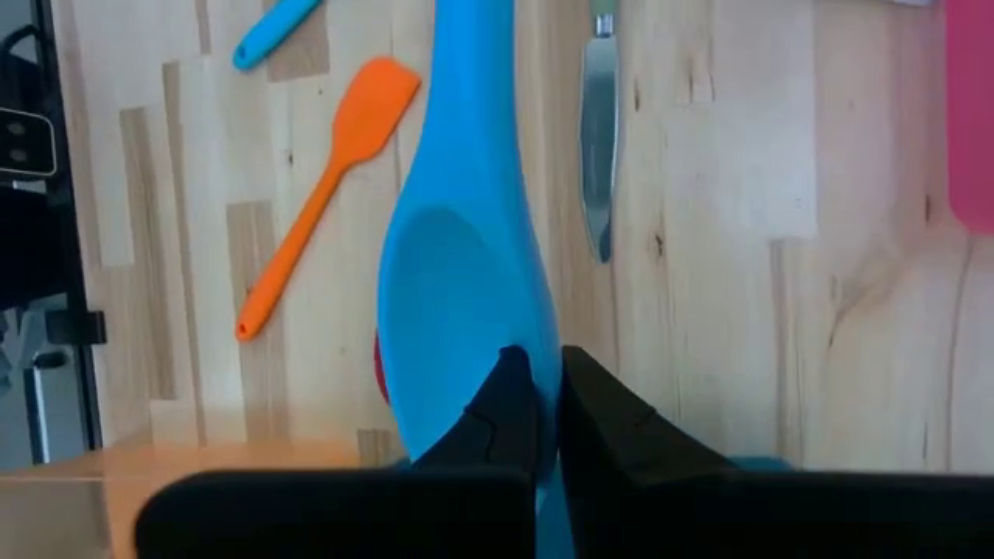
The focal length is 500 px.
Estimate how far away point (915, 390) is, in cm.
23.4
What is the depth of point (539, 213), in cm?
27.9
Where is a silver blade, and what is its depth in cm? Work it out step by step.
Position in the image: (598, 98)
Edge pixels: (598, 38), (598, 260)
Span in the image = 260 - 38 = 222 px
True span ≈ 11.6 cm
Distance from the camera = focal length * true span / span in the image = 500 * 11.6 / 222 = 26.1 cm
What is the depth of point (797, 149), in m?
0.241
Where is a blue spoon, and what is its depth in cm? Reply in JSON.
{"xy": [463, 289], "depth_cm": 11.5}
